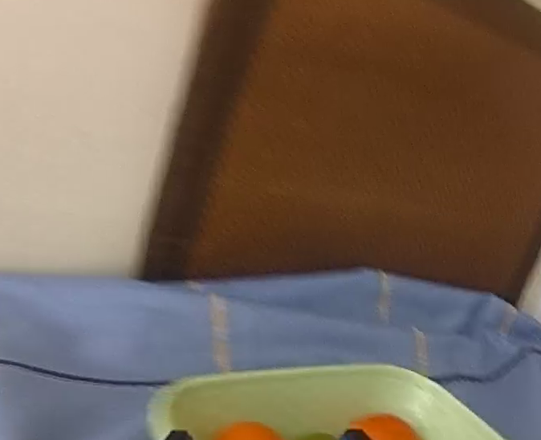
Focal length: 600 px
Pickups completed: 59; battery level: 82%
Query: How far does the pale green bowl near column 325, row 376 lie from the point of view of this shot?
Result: 31.2cm
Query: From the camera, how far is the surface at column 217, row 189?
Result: 41.8cm
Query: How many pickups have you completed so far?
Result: 59 pickups
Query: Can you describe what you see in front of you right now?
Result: I see a pale green container at the bottom of the view with round orange objects and a bit of something green in it. It sits on a blue cloth with tan stitch-like marks and a dark line. Behind it are a large brown panel with a darker edge and a plain cream-coloured wall, and the picture is a little blurry.
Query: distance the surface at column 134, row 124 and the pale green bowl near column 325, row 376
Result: 21.0cm
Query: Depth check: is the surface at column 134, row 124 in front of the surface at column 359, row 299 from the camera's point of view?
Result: yes
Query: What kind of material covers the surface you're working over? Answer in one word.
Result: Cloth
